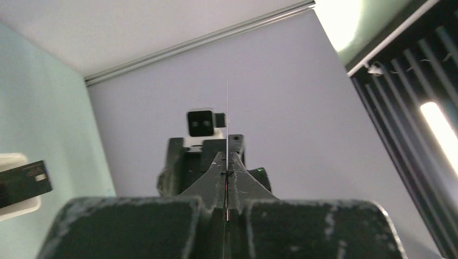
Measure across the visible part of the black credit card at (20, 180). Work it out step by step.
Physical span ≈ 5.3 cm
Opposite edges: (17, 167), (26, 199)
Span in the image = √((26 − 17)² + (199 − 167)²) = 33 px
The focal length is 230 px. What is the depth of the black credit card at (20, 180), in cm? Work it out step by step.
Depth = focal length × physical span / span in the image = 230 × 5.3 / 33 = 36.9 cm
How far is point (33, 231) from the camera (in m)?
0.421
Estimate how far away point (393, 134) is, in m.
2.688
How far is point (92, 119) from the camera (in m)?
0.778
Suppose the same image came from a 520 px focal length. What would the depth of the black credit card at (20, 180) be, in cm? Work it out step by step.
Depth = focal length × physical span / span in the image = 520 × 5.3 / 33 = 83.5 cm
